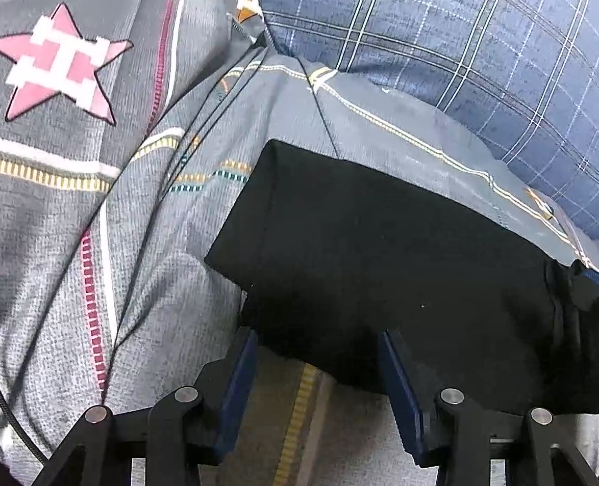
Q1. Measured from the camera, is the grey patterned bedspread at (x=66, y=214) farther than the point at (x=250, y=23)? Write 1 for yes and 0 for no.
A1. 0

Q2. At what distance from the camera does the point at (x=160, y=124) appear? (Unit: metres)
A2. About 0.186 metres from the camera.

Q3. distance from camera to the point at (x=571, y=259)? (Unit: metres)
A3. Its depth is about 0.315 metres.

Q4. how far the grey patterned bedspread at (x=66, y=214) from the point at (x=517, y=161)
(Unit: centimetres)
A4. approx 59.1 centimetres

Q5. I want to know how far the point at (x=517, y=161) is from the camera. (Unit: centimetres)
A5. Roughly 43.5 centimetres.

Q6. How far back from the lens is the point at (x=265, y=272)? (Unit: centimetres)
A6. Around 14.9 centimetres.

